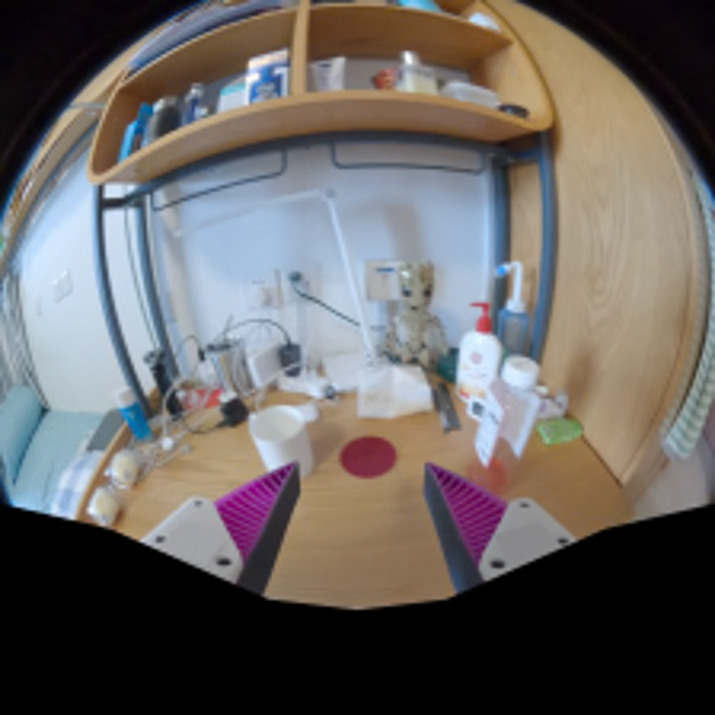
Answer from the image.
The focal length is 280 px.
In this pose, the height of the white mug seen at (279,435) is 8.8 centimeters.
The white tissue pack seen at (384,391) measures 11.9 centimeters across.
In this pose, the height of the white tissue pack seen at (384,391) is 7.4 centimeters.
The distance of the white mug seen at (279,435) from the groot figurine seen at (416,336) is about 30.7 centimeters.
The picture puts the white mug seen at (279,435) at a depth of 40.2 centimeters.
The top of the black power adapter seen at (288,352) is 9.2 centimeters above the work surface.
